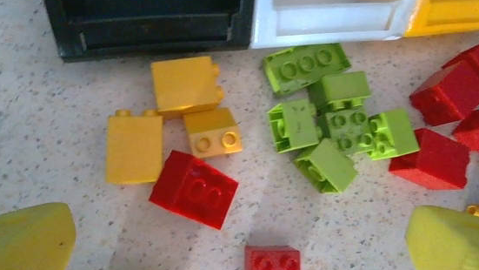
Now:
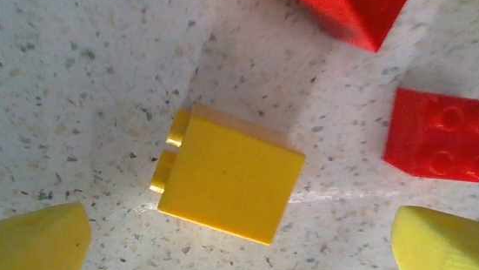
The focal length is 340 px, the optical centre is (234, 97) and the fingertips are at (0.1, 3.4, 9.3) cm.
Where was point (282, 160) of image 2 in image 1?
out of view
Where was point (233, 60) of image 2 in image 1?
[137, 243]
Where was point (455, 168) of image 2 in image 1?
out of view
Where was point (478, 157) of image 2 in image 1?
out of view
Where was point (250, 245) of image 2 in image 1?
out of view
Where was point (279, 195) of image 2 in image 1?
out of view
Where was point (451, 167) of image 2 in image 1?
out of view
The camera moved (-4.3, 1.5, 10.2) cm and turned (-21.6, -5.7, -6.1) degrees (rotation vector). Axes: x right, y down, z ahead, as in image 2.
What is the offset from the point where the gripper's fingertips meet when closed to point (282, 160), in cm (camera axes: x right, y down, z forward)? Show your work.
Match in image 1: out of view, so can't triangulate
Depth ≈ 10.5 cm
Right of the camera = (x - centre x) × depth / focal length = (282 - 234) × 10.5 / 340 = 1.5 cm
Down from the camera = (y - centre y) × depth / focal length = (160 - 97) × 10.5 / 340 = 1.9 cm
From the fingertips = (right, down, depth) - fingertips = (1.5, 1.9, 10.5) - (0.1, 3.4, 9.3) = (1.4, -1.5, 1.2) cm
Would closing now pinch that exact spot? no
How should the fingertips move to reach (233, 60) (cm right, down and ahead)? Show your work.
Match in image 1: (137, 243)
Lens distortion: small
With the camera's turn undone = (137, 243) rotated by (21.6, 5.7, 6.1) degrees = (172, 97)
Parallax in x = 172 - 233 = -61 px
Pixels from centre = 172 - 234 = -62 px
Depth = (focal length × move right - pixels from centre × move ahead) / parallax = (340 × (-4.3) - (-62) × 10.2) / (-61) = (-1462 - (-632.4)) / (-61) = -829.6 / (-61) = 13.6 cm
Right of the camera = (x - centre x) × depth / focal length = (233 - 234) × 13.6 / 340 = 0.0 cm
Down from the camera = (y - centre y) × depth / focal length = (60 - 97) × 13.6 / 340 = -1.5 cm
From the fingertips = (right, down, depth) - fingertips = (0.0, -1.5, 13.6) - (0.1, 3.4, 9.3) = (-0.1, -4.9, 4.3) cm
Would closing now pinch that exact spot? no
